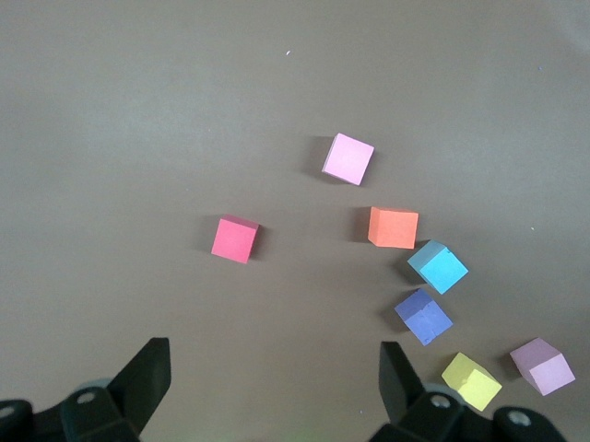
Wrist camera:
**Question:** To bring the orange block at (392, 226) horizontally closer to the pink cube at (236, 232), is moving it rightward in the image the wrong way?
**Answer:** Yes

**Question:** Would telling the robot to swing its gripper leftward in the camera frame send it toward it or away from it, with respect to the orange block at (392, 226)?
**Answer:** Away from it

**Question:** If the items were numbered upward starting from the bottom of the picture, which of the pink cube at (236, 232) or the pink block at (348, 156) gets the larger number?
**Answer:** The pink block

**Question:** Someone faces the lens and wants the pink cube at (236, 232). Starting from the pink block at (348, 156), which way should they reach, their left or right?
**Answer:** Right

